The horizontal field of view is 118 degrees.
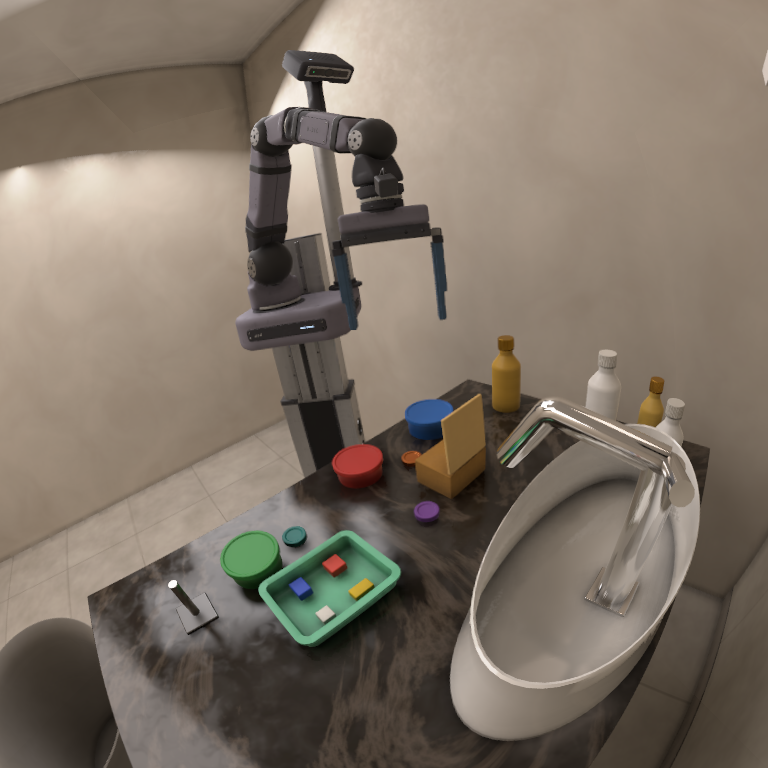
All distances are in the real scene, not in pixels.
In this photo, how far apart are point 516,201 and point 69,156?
2.23m

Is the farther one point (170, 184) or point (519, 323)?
point (170, 184)

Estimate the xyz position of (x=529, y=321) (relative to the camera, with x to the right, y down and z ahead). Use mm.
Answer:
(472, -203, 1132)

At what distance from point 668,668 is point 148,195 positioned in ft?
10.25

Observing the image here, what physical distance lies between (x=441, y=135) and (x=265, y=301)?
2.770 ft

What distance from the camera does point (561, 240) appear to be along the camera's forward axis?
0.94 m

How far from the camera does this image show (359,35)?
1.05m

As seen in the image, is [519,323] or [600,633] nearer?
[600,633]

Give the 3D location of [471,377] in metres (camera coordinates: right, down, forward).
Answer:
(0.340, -0.025, 1.417)

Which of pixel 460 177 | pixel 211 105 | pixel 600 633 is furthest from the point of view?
pixel 211 105

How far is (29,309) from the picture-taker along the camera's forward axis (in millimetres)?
1309

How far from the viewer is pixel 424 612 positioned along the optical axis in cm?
40.5

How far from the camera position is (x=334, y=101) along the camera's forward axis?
4.340ft

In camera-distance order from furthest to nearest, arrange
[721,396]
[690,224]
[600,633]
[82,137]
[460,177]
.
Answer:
[82,137]
[460,177]
[721,396]
[690,224]
[600,633]

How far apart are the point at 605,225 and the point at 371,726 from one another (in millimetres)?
1140

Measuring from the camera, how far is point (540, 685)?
197 mm

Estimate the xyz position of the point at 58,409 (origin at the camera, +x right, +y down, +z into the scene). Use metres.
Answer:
(-1.838, 0.144, 1.528)

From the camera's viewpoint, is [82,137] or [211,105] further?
[211,105]

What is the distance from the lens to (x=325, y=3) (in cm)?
105.9

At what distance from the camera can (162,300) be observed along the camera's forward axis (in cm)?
185.3

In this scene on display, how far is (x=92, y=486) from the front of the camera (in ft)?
5.67

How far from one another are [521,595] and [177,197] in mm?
2353

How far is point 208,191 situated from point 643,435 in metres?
2.37
